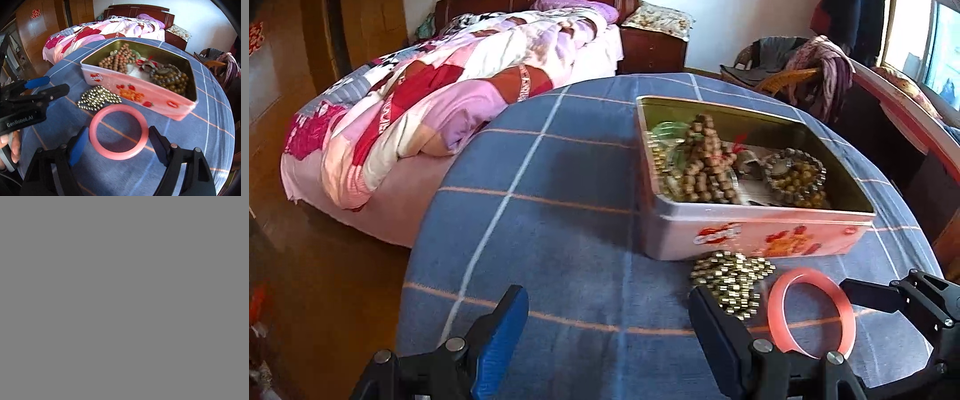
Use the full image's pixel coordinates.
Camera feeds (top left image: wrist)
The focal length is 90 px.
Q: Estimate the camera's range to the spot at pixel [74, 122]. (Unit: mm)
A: 124 mm.
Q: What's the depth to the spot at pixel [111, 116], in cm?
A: 13.1 cm.
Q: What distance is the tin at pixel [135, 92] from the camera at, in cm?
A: 12.4 cm.
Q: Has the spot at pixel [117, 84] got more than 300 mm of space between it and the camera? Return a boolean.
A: False
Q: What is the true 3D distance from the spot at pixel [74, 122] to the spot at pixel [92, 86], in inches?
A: 3.0 in.
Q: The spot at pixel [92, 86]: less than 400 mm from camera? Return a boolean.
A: True
